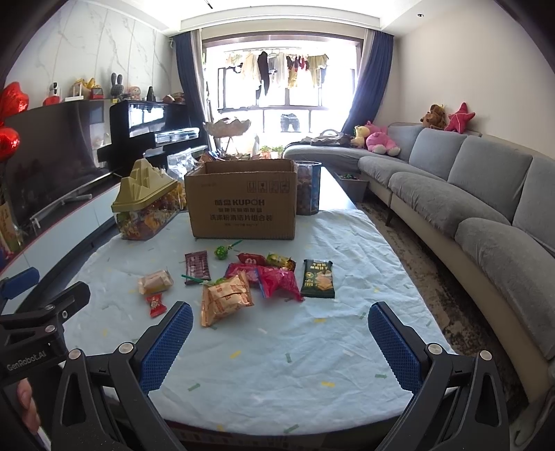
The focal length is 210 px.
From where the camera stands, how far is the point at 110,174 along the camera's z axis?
1394mm

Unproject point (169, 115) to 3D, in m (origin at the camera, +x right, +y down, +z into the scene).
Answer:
(-1.366, -1.529, 2.063)

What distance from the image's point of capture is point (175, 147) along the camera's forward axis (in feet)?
6.738

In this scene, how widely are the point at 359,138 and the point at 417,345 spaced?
2.714m

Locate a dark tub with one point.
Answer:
(309, 187)

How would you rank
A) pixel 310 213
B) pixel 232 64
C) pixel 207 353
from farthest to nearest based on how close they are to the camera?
pixel 232 64
pixel 310 213
pixel 207 353

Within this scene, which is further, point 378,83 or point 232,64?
point 232,64

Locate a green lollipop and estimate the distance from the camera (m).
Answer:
[222, 252], 0.390 m

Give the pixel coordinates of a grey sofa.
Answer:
(486,194)

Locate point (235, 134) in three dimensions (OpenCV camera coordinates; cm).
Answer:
(-16.7, -38.9, 72.0)

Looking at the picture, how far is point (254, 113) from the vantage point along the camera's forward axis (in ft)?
12.368

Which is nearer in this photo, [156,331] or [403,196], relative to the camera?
[156,331]

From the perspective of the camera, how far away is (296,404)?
0.169 meters

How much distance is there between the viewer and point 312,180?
537 mm

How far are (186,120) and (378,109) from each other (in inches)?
105.33

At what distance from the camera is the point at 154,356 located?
63 millimetres

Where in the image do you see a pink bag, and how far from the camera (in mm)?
[278,281], 296 mm

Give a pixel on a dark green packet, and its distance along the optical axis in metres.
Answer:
(318, 278), 0.334 metres

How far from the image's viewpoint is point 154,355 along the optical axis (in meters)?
0.063

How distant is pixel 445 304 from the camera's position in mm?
730

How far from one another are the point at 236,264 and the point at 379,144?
7.746ft

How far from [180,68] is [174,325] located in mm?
3334
